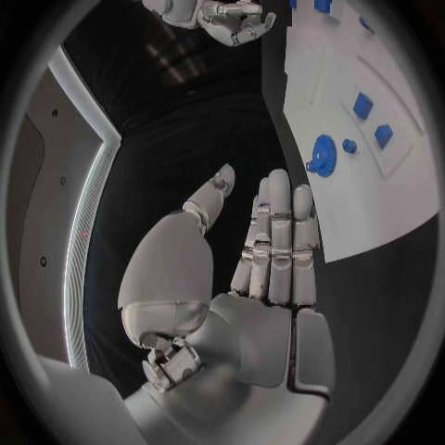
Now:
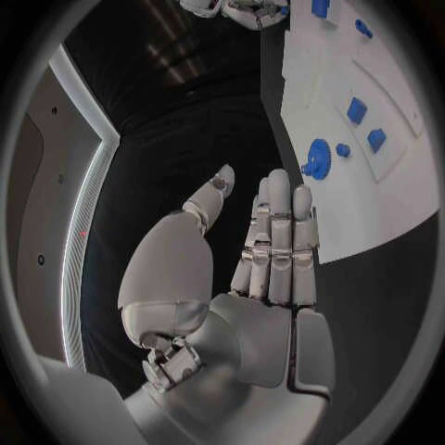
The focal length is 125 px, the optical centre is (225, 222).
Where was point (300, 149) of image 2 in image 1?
[305, 146]
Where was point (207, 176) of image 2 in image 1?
[207, 176]
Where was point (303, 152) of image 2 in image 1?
[308, 149]
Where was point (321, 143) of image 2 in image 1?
[326, 139]
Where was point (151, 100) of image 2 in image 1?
[151, 100]
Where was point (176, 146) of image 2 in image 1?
[177, 145]
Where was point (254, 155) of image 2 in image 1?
[256, 153]
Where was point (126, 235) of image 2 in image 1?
[127, 235]
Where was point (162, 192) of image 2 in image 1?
[163, 192]
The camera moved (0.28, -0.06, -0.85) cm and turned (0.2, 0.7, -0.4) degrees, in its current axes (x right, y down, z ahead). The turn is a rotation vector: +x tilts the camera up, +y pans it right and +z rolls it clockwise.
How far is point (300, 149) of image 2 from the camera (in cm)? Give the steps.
Match in image 1: (305, 146)
Lens distortion: too large to triangulate
Depth by eye ≈ 26.0 cm
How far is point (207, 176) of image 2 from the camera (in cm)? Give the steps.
Match in image 1: (207, 176)
Lens distortion: too large to triangulate
Depth by eye ≈ 85.2 cm
